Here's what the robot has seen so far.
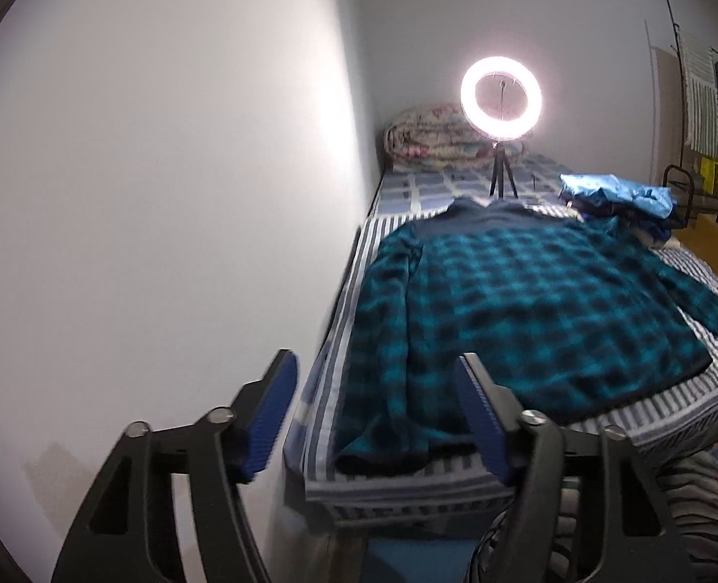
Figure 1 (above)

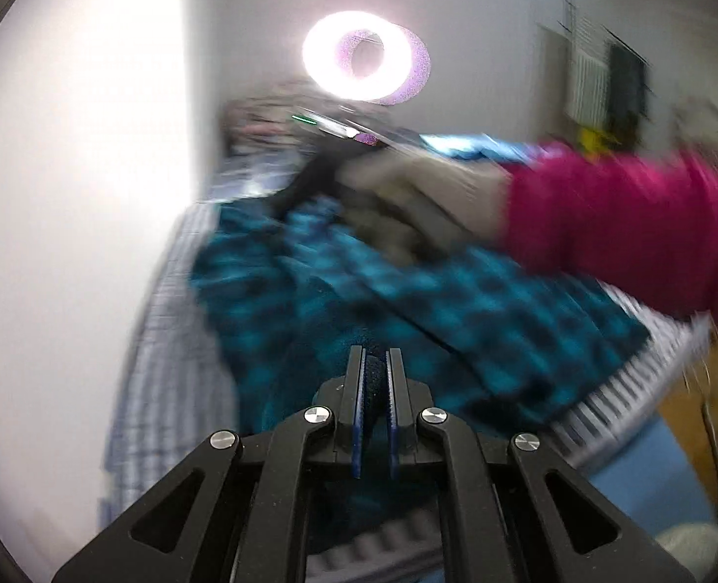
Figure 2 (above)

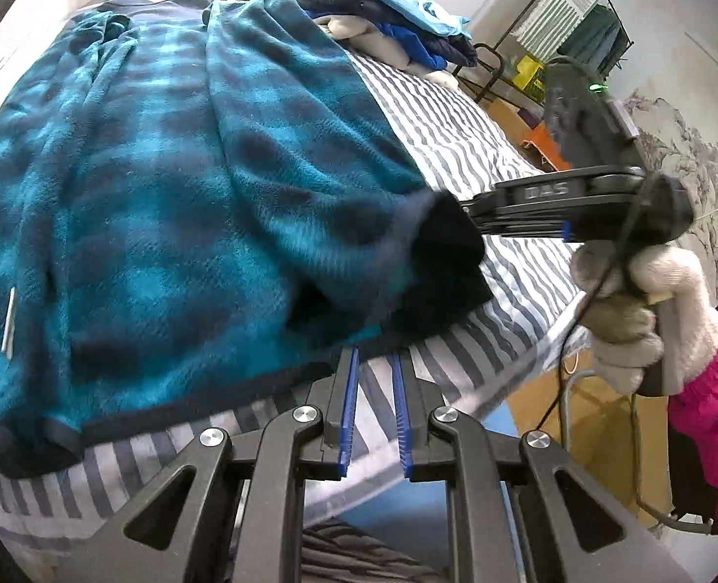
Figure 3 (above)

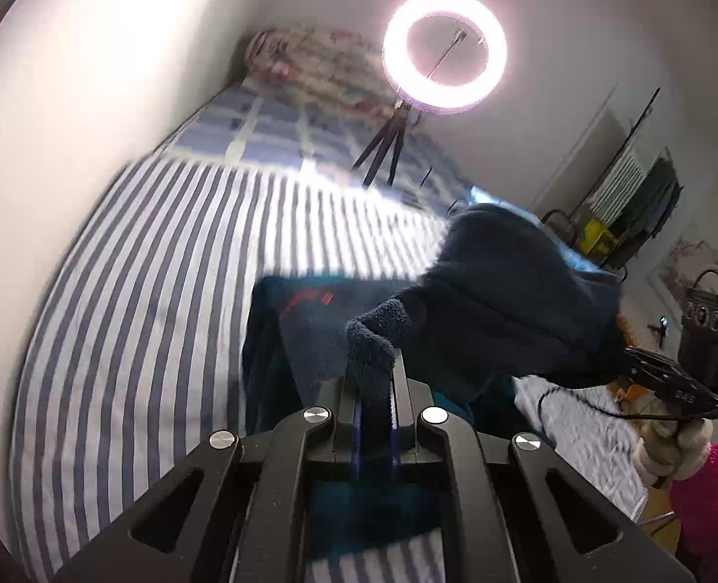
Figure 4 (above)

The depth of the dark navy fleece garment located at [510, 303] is 16.0 cm.
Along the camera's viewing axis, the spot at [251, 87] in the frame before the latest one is 19.7 cm out.
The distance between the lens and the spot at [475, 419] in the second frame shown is 22.8 cm.
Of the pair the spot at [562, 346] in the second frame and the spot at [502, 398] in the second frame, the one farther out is the spot at [562, 346] in the second frame.
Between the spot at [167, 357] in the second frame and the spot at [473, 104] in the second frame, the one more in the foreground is the spot at [167, 357] in the second frame.
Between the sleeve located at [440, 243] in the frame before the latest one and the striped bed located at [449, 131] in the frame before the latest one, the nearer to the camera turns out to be the sleeve.
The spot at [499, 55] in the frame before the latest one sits 134.8 cm from the camera.
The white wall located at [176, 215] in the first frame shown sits 20.6 cm from the camera.
